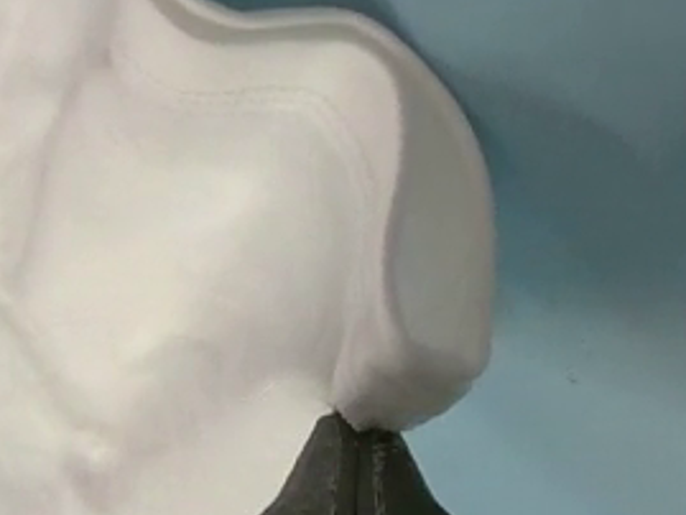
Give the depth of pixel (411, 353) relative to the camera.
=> about 5.5 inches
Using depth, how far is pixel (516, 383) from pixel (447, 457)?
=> about 1.1 inches
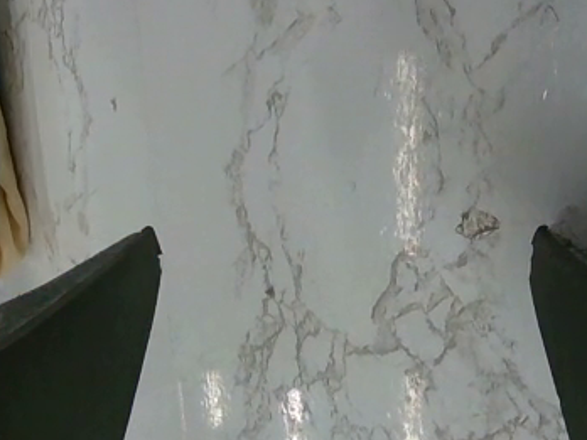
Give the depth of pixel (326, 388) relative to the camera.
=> about 9.0 inches
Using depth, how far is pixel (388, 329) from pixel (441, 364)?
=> about 0.8 inches
